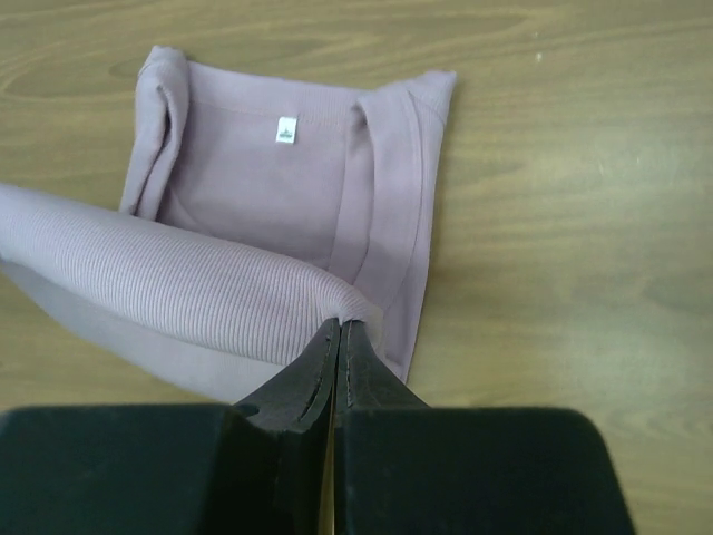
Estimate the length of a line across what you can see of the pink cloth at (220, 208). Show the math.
Actual size ≈ 19.0 cm
Edge pixels: (204, 394), (232, 72)
Apparent size = √((232 − 204)² + (394 − 72)²) = 323 px
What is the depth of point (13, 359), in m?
0.35
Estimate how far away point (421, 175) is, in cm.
23.5
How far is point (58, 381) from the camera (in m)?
0.34
